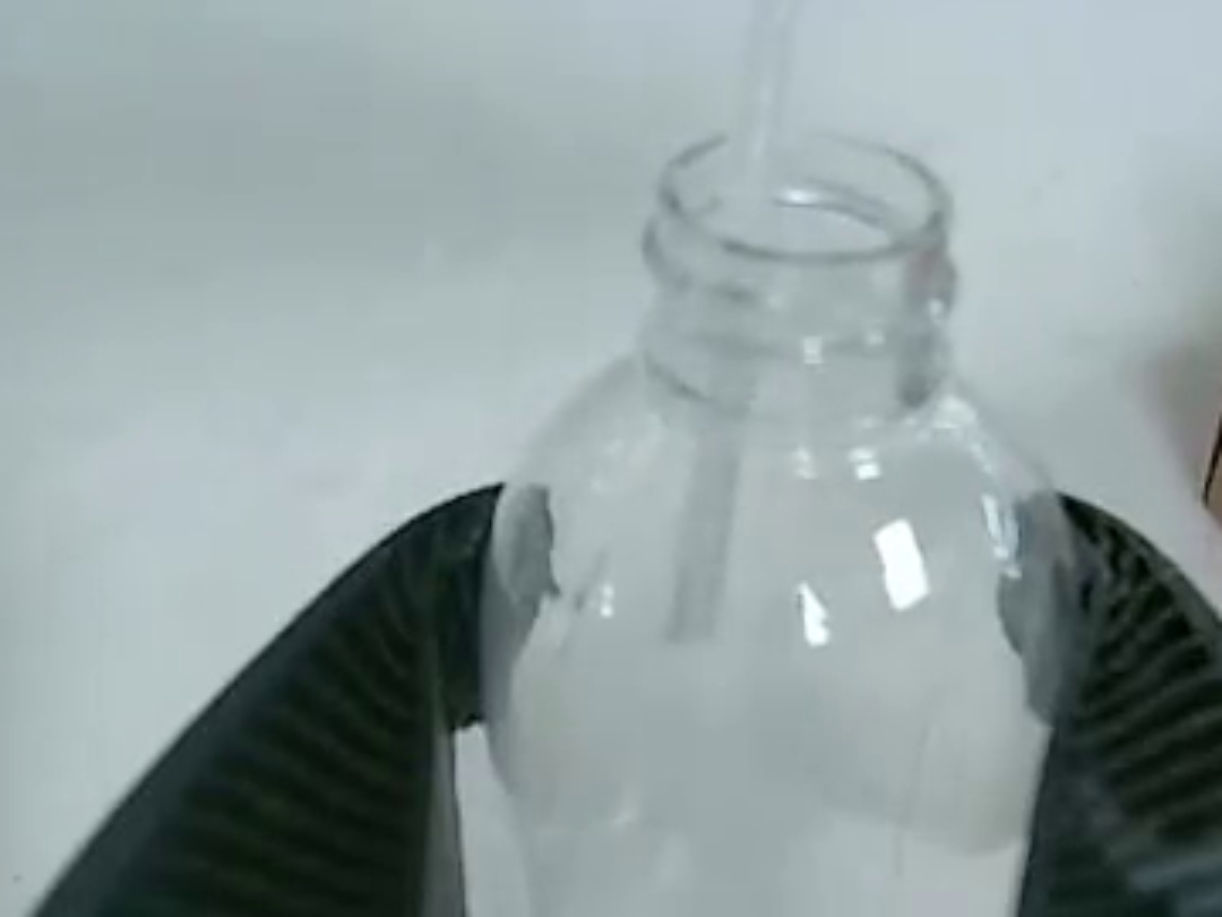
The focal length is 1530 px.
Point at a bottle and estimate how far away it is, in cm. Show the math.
Location: (775, 572)
Edge pixels: (483, 623), (1060, 623)
Size in pixels = 1060 - 483 = 577 px
Real size: about 4.7 cm
Distance = focal length * real size / size in pixels = 1530 * 4.7 / 577 = 12.5 cm
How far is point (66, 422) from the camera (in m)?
0.28
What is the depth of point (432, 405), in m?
0.29
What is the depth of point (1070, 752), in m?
0.10
